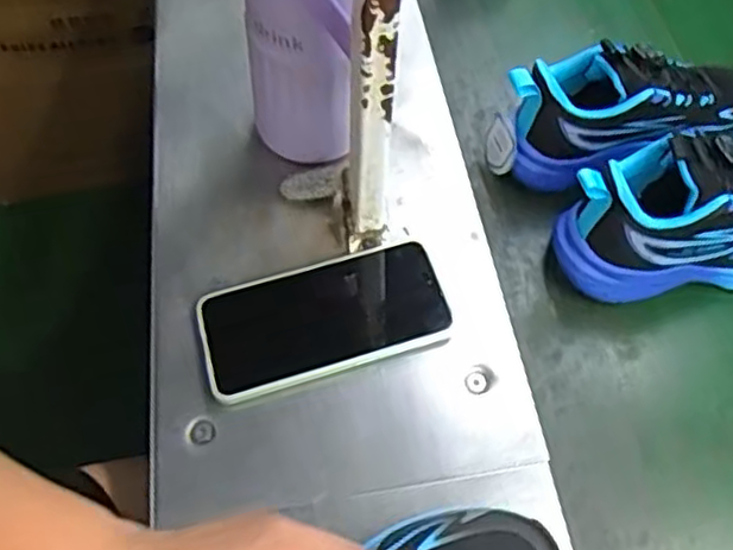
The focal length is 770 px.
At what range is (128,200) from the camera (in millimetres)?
1401

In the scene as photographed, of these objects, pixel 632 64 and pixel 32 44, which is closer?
pixel 632 64

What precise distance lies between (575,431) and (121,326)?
105.0 centimetres

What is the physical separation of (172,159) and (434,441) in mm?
291

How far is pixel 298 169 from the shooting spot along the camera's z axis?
0.592 m

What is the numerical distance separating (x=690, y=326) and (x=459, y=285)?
0.173m

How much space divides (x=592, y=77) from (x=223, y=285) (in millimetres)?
323

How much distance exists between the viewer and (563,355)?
54.7 centimetres

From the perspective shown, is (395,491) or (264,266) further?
(264,266)

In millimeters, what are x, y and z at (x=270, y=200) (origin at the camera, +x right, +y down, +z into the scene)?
(-73, -58, 585)

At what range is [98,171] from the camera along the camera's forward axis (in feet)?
4.436

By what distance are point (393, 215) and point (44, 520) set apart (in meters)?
0.333

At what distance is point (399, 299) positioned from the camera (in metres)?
0.534

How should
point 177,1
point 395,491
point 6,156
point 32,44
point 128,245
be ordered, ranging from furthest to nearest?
point 128,245 → point 6,156 → point 32,44 → point 177,1 → point 395,491

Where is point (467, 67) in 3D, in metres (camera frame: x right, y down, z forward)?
(0.094, -0.192, 0.688)

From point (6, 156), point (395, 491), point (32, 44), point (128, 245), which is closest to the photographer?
point (395, 491)

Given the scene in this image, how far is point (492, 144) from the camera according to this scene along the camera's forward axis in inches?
23.84

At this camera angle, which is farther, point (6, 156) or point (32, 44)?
point (6, 156)

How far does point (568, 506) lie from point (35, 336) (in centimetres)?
113.6

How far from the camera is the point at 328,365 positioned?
50.5 centimetres

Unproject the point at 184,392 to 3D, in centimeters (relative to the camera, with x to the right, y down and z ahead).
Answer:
(-11.5, 7.2, 50.9)

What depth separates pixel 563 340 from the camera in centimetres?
55.5

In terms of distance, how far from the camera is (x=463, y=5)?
2.428ft
